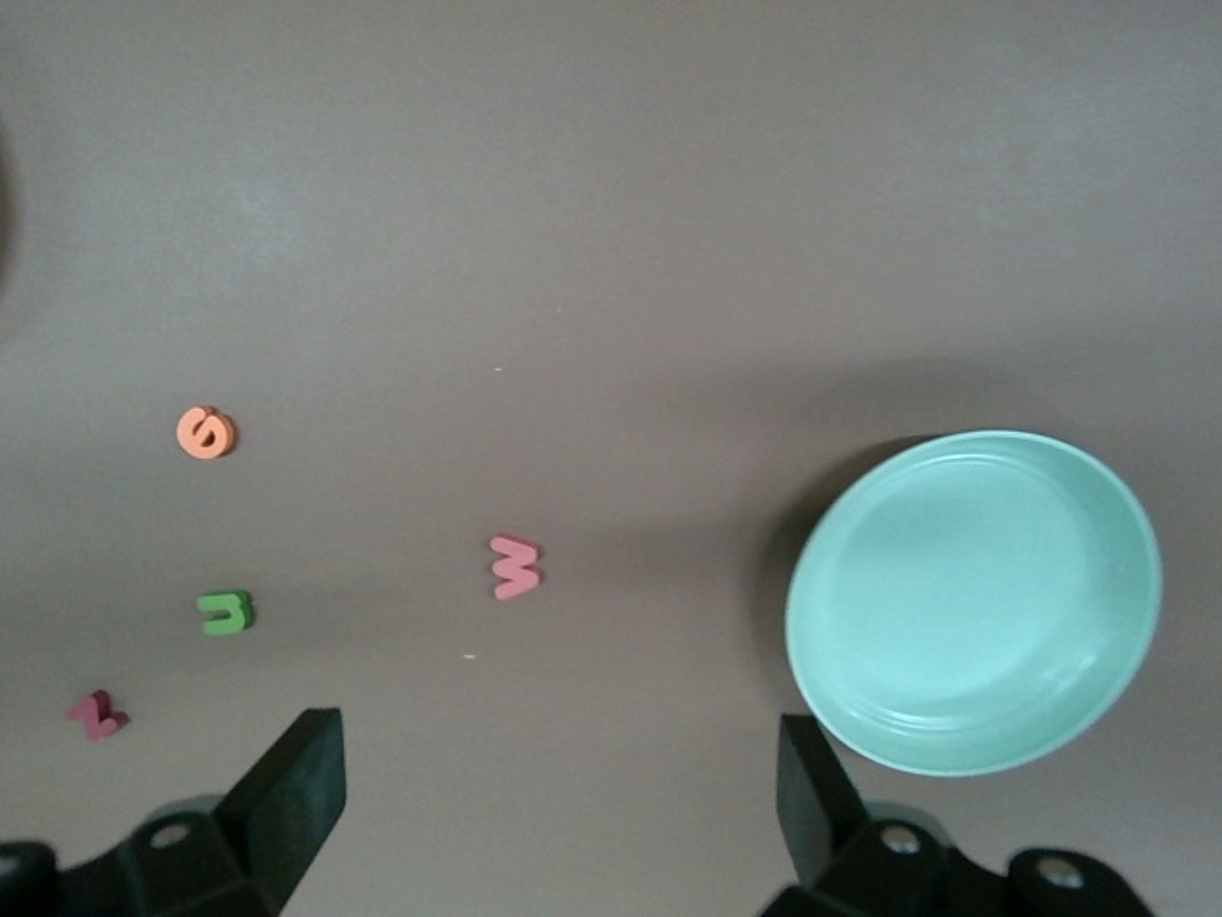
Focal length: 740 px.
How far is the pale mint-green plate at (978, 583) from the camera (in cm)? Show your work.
Actual size ≈ 19.7 cm
Edge pixels: (789, 602), (1158, 602)
Size in the image = 1158 - 789 = 369 px
Distance = focal length * actual size / size in the image = 740 * 19.7 / 369 = 39.5 cm
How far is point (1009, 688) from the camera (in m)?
0.420
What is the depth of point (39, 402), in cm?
37.9
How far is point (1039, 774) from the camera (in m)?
0.442
